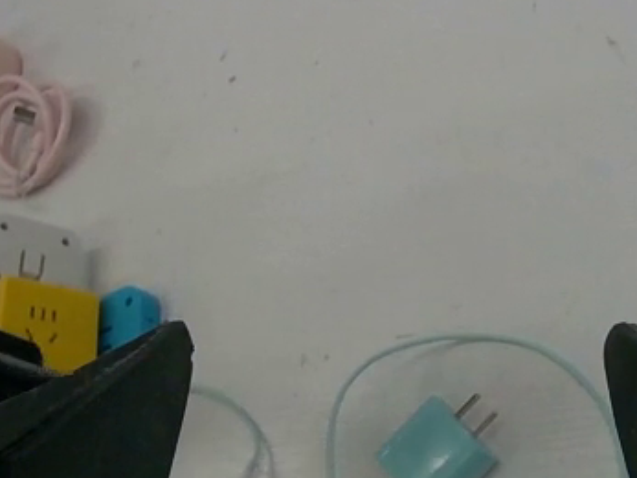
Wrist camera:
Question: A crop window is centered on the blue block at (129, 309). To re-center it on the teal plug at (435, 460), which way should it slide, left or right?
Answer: right

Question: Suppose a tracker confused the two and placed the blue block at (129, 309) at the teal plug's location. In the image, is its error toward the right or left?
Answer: right

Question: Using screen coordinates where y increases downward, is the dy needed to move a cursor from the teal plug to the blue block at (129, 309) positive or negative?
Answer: negative

